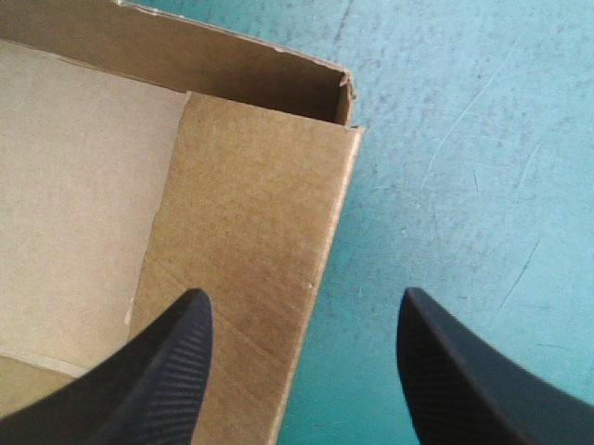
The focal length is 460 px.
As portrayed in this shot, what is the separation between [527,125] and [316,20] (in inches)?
5.08

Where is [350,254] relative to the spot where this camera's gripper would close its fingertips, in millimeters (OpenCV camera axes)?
(30, -2, 140)

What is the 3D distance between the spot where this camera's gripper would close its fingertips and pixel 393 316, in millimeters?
154

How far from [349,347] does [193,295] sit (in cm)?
17.3

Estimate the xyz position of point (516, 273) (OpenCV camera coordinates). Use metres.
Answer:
(0.122, 0.040, 0.257)

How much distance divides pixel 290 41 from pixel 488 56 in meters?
0.108

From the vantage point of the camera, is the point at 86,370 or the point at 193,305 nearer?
the point at 193,305

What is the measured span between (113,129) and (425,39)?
180mm

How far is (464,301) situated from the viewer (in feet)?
0.852

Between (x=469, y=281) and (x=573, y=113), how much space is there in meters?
0.107

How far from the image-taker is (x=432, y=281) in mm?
260

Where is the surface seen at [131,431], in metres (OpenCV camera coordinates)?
(-0.024, 0.034, 0.069)

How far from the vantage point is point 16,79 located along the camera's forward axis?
0.261 metres

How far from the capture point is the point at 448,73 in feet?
0.827

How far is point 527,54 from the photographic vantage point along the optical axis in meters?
0.249

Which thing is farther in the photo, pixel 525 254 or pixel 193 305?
pixel 525 254

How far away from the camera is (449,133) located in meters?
0.254

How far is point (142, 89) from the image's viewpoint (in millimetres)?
258

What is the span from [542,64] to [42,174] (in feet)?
0.932

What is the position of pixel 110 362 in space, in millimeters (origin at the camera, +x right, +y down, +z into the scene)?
(-34, 29, 84)

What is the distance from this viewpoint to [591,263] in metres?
0.254

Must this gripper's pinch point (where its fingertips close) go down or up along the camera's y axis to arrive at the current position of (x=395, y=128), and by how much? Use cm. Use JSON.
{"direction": "up", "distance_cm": 7.3}

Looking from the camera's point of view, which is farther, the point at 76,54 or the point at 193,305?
the point at 76,54

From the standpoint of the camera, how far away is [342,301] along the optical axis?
0.865 feet

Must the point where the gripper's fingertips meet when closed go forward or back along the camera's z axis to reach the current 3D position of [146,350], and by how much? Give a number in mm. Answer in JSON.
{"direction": "back", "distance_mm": 35}
